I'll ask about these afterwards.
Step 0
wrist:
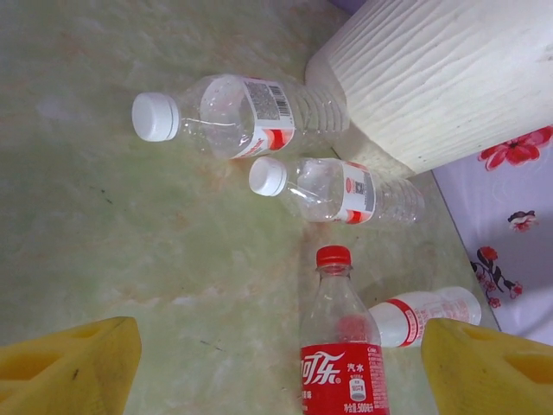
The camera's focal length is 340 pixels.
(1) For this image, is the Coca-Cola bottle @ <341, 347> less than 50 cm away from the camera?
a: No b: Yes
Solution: b
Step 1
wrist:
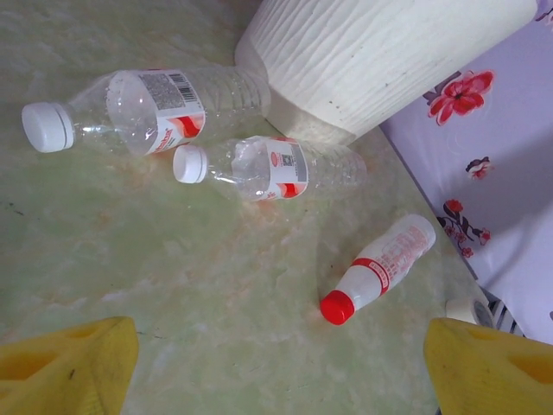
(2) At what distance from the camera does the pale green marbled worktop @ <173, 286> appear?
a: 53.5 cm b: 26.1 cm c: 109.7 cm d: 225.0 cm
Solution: b
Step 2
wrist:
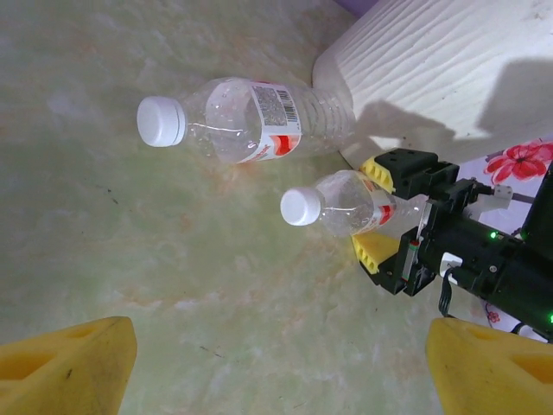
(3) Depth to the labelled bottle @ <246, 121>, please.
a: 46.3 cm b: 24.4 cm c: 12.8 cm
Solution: b
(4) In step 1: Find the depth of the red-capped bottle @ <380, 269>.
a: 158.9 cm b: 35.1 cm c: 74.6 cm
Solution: b
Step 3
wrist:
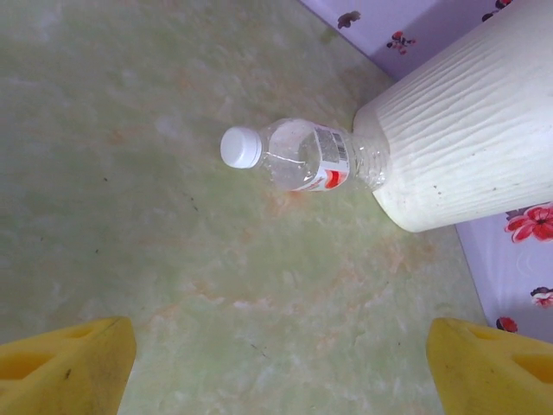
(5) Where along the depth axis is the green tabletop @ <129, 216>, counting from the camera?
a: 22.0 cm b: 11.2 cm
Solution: a
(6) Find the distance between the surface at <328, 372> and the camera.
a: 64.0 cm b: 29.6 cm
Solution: b
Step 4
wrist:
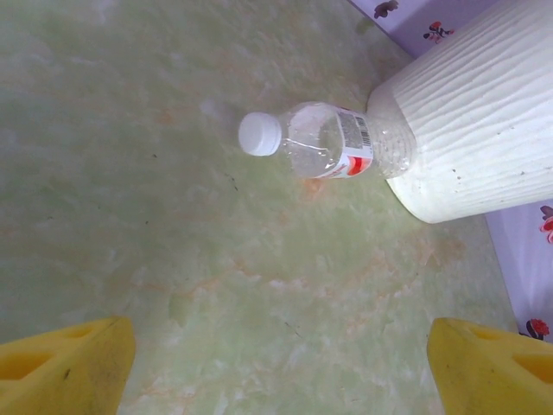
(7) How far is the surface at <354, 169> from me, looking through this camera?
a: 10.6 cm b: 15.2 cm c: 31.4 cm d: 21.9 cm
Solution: c
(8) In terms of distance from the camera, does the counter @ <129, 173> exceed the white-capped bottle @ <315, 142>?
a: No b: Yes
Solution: a
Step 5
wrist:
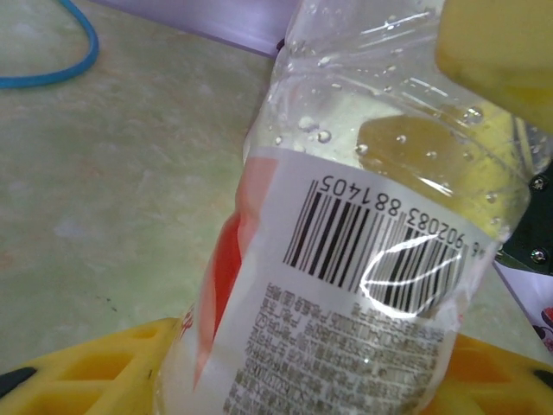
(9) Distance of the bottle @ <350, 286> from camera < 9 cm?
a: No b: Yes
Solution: b
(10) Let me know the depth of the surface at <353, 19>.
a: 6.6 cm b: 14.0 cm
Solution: a
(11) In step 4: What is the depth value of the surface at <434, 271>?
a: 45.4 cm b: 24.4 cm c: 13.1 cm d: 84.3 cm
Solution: a
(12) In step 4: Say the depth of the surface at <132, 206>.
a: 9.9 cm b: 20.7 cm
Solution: b
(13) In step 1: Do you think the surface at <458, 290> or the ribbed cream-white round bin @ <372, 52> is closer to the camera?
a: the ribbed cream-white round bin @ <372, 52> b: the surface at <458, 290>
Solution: a
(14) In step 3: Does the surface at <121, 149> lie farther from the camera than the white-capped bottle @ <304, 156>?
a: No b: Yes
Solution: a
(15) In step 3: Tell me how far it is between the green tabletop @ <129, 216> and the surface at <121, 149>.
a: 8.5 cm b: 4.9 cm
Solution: b
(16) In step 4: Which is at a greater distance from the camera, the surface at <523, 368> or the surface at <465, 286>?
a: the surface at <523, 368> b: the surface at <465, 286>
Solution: b
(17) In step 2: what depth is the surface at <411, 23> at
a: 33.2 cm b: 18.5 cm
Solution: a
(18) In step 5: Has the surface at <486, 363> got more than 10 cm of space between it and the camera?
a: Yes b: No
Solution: b
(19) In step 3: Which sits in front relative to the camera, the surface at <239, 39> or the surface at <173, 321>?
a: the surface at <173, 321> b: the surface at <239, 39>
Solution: a
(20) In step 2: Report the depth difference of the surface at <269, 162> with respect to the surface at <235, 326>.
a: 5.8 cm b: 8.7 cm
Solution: b
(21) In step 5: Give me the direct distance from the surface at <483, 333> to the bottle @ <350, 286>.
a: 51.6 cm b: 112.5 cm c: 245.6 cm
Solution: a
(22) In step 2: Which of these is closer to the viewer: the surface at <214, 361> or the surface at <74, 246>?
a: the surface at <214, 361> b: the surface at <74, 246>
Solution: b
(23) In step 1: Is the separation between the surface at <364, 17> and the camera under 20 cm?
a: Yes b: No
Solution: b
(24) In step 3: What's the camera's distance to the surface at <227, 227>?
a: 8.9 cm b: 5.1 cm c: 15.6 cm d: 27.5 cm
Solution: d
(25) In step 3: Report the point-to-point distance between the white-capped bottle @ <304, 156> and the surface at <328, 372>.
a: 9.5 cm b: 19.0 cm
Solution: b
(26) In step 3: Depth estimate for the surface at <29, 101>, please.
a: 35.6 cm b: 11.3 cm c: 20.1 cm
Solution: c
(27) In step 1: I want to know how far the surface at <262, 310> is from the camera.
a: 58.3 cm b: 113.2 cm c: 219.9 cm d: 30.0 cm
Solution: d
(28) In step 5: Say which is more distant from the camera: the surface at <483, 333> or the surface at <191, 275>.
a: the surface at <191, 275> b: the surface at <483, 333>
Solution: b
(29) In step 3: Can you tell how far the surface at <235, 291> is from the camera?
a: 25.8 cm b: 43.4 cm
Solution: a
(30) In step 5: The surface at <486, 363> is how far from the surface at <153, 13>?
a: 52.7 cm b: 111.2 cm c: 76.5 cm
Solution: a
